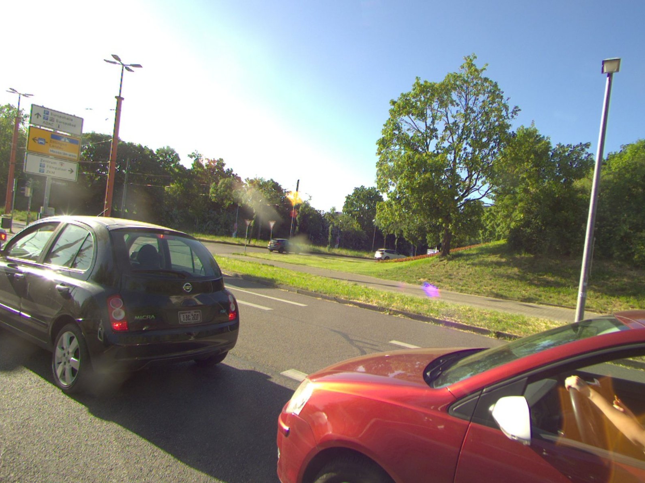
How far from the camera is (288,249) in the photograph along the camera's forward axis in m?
42.4

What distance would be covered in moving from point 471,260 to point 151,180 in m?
59.5

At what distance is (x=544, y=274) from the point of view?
17.9 m

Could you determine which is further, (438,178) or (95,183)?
(95,183)

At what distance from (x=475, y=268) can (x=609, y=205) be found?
22.6 ft

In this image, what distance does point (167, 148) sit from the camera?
7721cm

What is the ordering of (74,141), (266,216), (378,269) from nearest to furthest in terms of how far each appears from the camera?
(74,141)
(378,269)
(266,216)

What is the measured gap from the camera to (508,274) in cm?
1879

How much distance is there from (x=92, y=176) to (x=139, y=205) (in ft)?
26.7

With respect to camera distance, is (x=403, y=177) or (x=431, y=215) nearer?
(x=403, y=177)

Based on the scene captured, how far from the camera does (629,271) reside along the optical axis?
1635 cm

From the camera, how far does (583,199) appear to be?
19978 millimetres

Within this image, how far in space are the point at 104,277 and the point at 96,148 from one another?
232 ft

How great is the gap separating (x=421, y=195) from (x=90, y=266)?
18.3m

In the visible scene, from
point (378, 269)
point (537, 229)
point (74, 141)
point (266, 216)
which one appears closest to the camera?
point (537, 229)

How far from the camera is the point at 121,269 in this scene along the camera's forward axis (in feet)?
11.8

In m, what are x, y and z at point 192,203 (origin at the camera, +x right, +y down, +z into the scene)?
(-23.55, -6.57, 74.41)

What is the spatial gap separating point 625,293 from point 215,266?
16.9 meters

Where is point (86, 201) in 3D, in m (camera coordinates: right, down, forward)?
(-39.38, -6.34, 69.25)

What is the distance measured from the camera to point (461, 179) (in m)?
19.8

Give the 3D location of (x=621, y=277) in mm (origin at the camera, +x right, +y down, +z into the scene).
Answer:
(12762, 1465, 16240)

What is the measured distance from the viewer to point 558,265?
1855cm

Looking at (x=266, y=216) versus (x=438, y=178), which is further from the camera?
(x=266, y=216)
